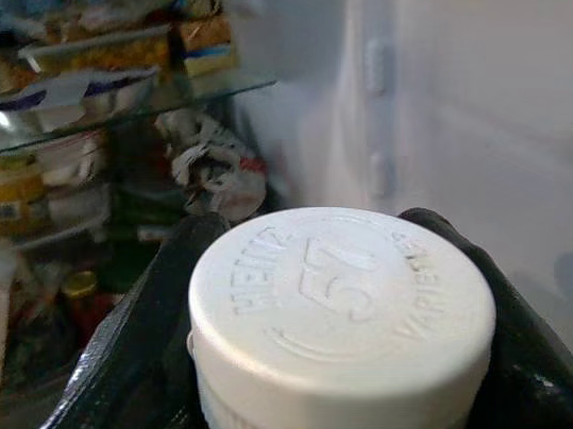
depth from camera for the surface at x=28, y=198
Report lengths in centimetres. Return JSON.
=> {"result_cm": 49.1}
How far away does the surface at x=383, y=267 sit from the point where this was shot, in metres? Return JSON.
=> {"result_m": 0.064}
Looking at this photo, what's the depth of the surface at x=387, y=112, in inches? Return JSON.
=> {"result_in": 10.9}
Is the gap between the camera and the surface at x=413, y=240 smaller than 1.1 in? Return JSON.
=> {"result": false}
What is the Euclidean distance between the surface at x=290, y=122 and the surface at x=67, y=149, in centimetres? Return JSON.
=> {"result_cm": 29.0}
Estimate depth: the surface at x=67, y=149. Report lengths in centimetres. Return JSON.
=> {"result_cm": 52.9}
